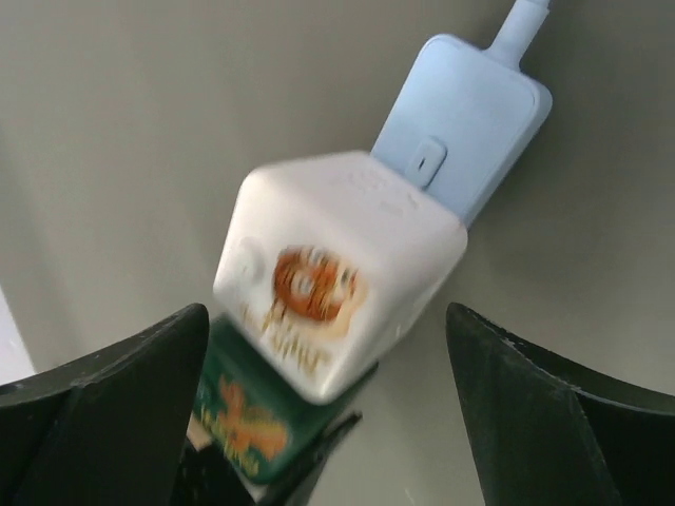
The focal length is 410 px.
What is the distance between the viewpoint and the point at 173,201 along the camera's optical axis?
11.89 inches

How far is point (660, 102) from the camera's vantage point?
122 millimetres

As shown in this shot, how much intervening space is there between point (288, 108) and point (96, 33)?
203mm

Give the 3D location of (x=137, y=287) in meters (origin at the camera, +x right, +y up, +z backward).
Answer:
(-0.184, -0.028, -0.378)

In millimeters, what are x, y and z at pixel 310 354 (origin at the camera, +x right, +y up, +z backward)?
(-8, -28, -119)

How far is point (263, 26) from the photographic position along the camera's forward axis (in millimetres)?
208

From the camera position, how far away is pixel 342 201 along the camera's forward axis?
0.113 metres

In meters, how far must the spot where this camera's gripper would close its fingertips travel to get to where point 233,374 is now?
0.041

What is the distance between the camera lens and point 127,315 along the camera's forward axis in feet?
1.347

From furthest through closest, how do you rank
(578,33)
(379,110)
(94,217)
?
(94,217), (379,110), (578,33)

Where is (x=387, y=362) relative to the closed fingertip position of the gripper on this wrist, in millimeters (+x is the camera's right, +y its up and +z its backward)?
(30, -35, -67)

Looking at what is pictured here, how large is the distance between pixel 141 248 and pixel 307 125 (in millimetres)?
220

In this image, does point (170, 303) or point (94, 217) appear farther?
point (94, 217)

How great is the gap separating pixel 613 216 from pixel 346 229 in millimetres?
96

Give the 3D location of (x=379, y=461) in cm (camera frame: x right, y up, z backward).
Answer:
(2.4, -12.0, -24.1)

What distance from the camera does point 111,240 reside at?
15.24 inches

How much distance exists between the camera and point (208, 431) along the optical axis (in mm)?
171

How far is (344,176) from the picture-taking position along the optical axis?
12.2cm

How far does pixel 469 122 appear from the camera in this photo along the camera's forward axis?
12.1cm

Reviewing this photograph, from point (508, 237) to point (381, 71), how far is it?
87 millimetres

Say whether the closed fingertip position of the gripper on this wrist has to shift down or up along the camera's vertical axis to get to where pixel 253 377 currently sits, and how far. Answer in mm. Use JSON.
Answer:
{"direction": "down", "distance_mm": 23}

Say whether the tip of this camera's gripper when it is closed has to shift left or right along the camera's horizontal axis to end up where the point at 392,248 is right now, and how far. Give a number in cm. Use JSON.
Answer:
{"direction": "right", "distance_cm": 1.8}

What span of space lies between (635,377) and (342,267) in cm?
12.1

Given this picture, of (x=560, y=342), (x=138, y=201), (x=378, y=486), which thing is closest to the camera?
(x=560, y=342)

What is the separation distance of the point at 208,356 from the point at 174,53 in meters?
0.201

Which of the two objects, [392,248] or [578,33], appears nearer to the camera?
[392,248]

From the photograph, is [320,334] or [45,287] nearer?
[320,334]
